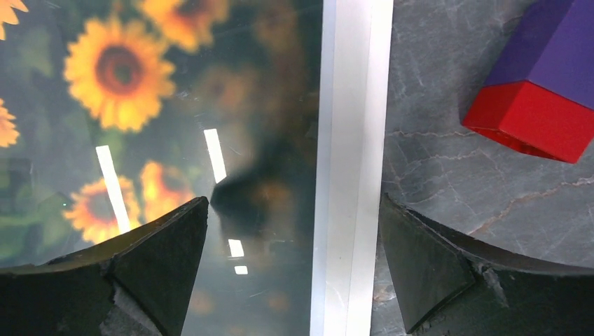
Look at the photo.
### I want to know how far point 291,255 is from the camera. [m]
0.162m.

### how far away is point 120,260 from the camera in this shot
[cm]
7.5cm.

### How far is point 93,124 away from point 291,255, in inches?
5.0in.

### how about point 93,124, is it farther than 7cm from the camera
Yes.

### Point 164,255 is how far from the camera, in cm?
9.9cm.

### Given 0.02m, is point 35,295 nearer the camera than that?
No.

